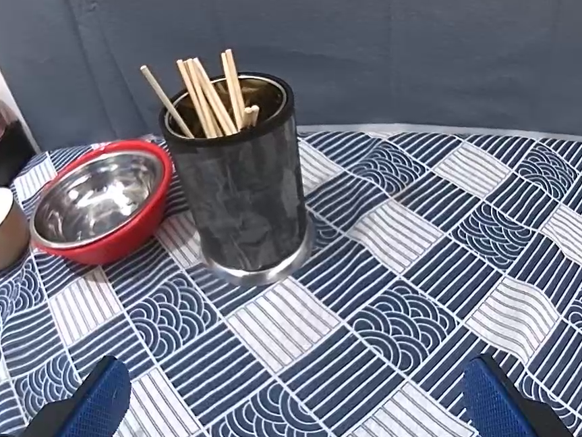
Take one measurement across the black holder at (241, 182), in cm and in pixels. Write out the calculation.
True size ≈ 9.5 cm
Opposite edges: (187, 200), (299, 163)
Apparent size = √((299 − 187)² + (200 − 163)²) = 118 px
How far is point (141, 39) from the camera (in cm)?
45.5
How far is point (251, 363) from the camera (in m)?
0.335
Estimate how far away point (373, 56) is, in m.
0.447
